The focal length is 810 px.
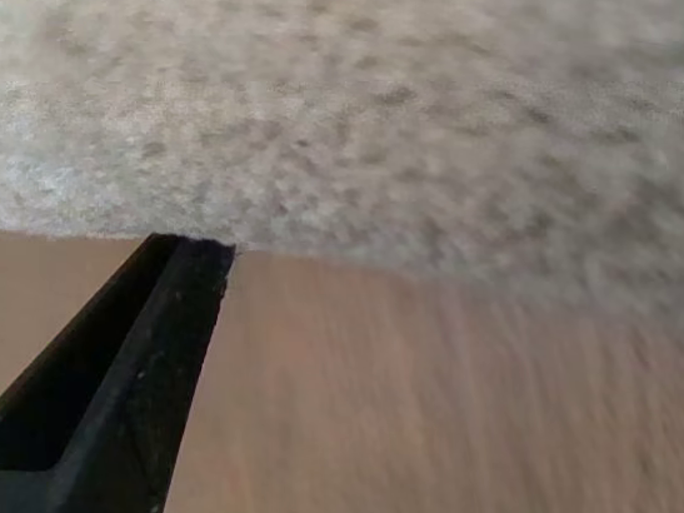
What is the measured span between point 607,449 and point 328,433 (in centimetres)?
9.2

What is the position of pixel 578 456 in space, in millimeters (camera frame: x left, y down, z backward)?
(-53, 44, -174)

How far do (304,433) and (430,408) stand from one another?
0.053 metres

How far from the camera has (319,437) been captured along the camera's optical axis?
240 millimetres

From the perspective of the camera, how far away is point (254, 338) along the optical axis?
0.256 meters

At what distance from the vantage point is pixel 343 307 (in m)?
0.225

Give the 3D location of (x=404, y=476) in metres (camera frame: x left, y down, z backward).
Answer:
(-0.017, 0.059, -0.216)

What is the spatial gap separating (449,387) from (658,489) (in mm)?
58

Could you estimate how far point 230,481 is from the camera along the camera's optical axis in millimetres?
275

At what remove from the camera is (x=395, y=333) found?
21.3 centimetres

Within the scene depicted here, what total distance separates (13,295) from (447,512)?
0.238 meters

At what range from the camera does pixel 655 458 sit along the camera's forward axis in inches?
6.28

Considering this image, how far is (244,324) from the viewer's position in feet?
0.846

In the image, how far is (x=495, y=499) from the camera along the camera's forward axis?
0.193m

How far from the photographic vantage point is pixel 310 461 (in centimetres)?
24.4

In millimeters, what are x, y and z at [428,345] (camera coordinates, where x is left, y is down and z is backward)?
(-23, 23, -205)
